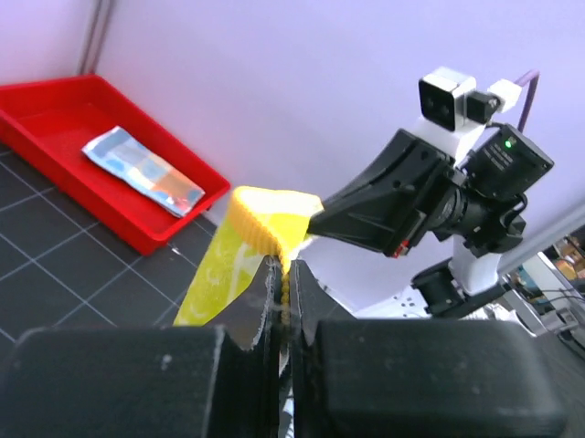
Q: What is the distance between the camera and the surface at (495, 196)? (Unit: centimetres) Tell me briefly.
A: It's 33.0cm away.
Q: Judging from the image, how far is the surface at (229, 191) from the surface at (495, 196)? (Unit: centimetres) Tell me briefly.
A: Close to 68.7cm.
Q: How do the surface at (377, 176) and the surface at (356, 151) compare, which is closer to the camera? Tell me briefly.
A: The closer one is the surface at (377, 176).
Q: At what distance from the camera does the surface at (229, 191) appear? (Unit: centimetres) Tell me briefly.
A: About 91.9cm from the camera.
Q: For this image, determine the depth of the surface at (424, 160). (Unit: centimetres) Tell me briefly.
A: Around 28.1cm.
Q: How far into the scene is the surface at (161, 166), counting from the camera? (Unit: centimetres) Tell me briefly.
A: Roughly 84.8cm.
Q: What's the distance from my viewpoint to the surface at (174, 13)? (Unit: centimetres) Tell me briefly.
A: I'd estimate 75.7cm.
Q: Using depth, how far is the surface at (377, 176) from the surface at (161, 166)? (Unit: centimetres) Tell me briefly.
A: Straight line: 67.6cm.
